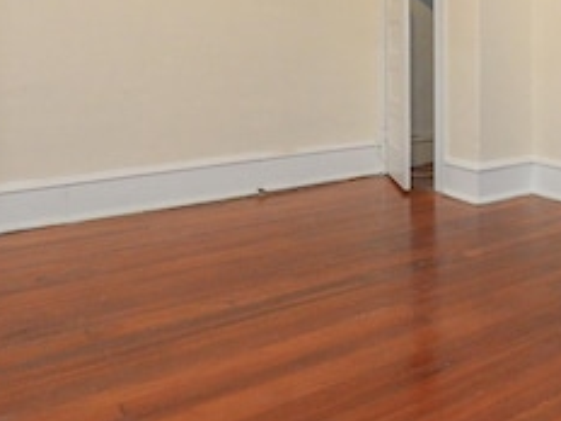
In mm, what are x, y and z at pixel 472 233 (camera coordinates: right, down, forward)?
(993, 120, 3597)

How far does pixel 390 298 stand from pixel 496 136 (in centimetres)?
186

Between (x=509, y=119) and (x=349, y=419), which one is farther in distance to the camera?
(x=509, y=119)

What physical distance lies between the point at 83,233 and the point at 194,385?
1999mm

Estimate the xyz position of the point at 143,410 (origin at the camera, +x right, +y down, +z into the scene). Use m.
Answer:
(-0.34, 0.53, 2.14)

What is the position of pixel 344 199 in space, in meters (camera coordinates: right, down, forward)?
(0.42, -0.07, 4.50)

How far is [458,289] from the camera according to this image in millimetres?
2820

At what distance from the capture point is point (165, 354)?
249cm

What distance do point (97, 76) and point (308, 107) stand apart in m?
1.34

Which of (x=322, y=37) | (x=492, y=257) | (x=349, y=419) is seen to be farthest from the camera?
(x=322, y=37)

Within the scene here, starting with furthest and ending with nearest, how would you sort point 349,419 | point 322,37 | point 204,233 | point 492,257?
point 322,37 > point 204,233 > point 492,257 > point 349,419

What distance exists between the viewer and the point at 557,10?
4.00 m

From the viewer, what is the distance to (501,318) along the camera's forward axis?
8.19 ft

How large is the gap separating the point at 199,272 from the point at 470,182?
5.96 ft

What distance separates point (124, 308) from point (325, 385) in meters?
1.06

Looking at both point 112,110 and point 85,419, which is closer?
point 85,419

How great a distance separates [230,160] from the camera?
4.66 m

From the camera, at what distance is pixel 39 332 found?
9.11 feet

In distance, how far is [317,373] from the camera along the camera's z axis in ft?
7.33

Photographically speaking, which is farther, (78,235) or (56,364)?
(78,235)

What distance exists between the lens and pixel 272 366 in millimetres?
2317

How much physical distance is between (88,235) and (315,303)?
64.3 inches

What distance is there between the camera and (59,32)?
4.10 metres
